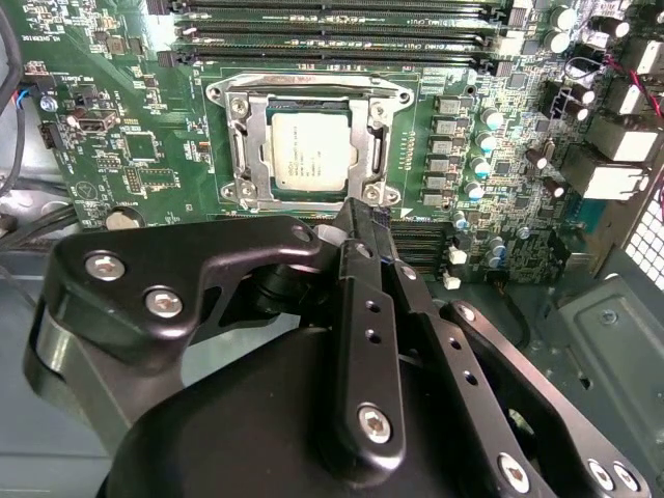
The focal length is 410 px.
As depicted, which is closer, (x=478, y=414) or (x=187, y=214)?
(x=478, y=414)

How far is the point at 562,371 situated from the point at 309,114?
0.600ft

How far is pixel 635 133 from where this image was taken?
0.183 metres

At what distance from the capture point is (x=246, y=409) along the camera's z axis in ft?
0.212

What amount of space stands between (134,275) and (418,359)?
0.206 feet

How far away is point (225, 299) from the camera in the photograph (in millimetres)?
96

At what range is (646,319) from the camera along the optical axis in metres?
0.185

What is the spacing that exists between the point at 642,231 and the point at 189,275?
214 millimetres

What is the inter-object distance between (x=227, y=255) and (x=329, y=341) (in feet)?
0.095

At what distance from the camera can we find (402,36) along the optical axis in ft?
0.610

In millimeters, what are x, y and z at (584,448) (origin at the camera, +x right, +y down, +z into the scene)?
(51, 40, 81)

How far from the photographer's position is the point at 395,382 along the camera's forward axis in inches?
2.89

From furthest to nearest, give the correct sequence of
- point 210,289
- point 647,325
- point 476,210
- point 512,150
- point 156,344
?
1. point 476,210
2. point 512,150
3. point 647,325
4. point 210,289
5. point 156,344

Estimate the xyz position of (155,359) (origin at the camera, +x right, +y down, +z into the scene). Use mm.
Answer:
(-29, 19, 68)

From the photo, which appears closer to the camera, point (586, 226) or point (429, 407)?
point (429, 407)

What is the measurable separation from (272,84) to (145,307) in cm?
15.9

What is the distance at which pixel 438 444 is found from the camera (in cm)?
7.3

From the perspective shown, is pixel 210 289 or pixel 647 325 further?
pixel 647 325

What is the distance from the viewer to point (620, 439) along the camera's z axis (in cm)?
16.8

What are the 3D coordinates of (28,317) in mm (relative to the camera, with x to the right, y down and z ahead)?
(-180, 42, 242)

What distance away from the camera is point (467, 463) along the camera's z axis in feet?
0.220

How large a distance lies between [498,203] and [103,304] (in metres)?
0.221

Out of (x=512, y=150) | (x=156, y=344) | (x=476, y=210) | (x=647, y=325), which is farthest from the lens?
(x=476, y=210)
